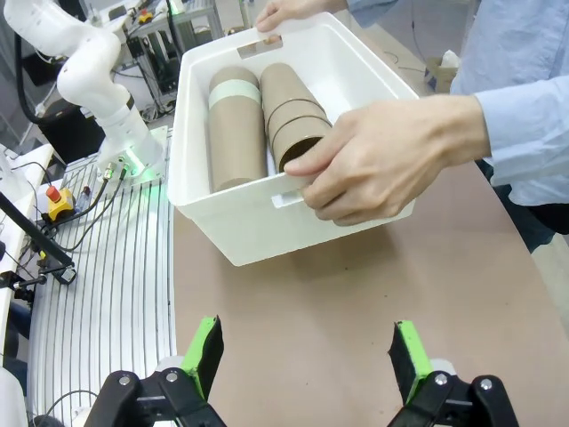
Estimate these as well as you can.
**Question:** So how far away from us is the surface at (x=57, y=115) in this picture? Roughly is fine. Say it as you would aloud.
**Answer:** One hundred seventy-eight centimetres

**Question:** For my depth test, please say which of the surface at (x=342, y=238) and the surface at (x=183, y=44) is the farther object.
**Answer:** The surface at (x=183, y=44)

**Question:** Give the depth of the surface at (x=336, y=263) relative to the camera. Roughly is fine. Say it as you would aloud.
**Answer:** Forty-eight centimetres

**Question:** The surface at (x=64, y=128) is how far from the camera? Roughly is fine. Say it as you would aloud.
**Answer:** One hundred eighty-five centimetres

**Question:** the surface at (x=541, y=108) vs the surface at (x=139, y=246), which is further away
**Answer:** The surface at (x=139, y=246)

